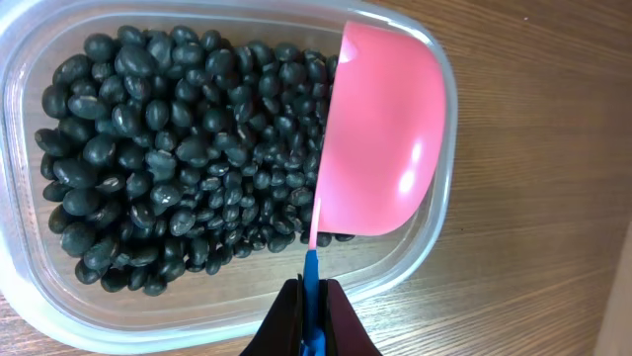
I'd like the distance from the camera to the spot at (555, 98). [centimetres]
28cm.
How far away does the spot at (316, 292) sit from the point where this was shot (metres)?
It's roughly 0.08m from the lens.
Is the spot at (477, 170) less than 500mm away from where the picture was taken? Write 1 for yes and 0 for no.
1
